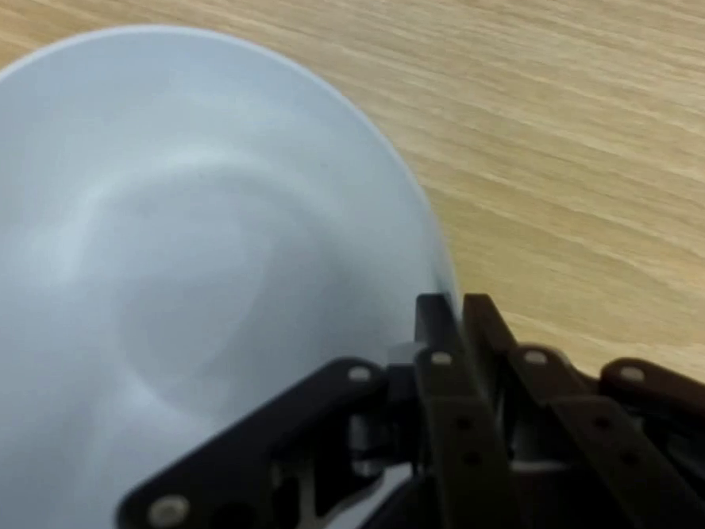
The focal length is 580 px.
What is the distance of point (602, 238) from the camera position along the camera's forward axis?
21.2cm

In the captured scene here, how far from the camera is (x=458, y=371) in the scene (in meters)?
0.12

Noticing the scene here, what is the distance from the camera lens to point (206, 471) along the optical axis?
0.09 metres

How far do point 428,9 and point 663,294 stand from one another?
0.13 metres

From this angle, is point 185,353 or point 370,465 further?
point 185,353

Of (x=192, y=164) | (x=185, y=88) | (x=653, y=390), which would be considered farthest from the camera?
(x=192, y=164)

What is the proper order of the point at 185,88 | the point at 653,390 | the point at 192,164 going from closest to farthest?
the point at 653,390 < the point at 185,88 < the point at 192,164

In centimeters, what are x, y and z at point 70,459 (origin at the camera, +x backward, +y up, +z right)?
(-19.6, -6.6, -9.6)

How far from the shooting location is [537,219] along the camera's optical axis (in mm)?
213

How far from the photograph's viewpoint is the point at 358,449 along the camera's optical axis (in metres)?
0.12

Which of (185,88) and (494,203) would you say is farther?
(494,203)

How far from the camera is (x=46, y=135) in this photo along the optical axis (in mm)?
181

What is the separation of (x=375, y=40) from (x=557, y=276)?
10.9 cm

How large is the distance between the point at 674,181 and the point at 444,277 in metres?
0.10

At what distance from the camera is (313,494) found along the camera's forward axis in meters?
0.11

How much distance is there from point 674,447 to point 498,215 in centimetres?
11.5

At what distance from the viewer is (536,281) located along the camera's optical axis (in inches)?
8.49

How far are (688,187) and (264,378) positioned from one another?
0.17 m

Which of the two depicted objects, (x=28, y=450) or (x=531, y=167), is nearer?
(x=28, y=450)

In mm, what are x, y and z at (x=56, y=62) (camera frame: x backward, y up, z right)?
(-162, 56, -82)

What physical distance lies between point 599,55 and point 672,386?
0.13 m

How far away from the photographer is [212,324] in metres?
0.22

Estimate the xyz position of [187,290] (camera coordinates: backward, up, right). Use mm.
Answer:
(-221, -10, -63)
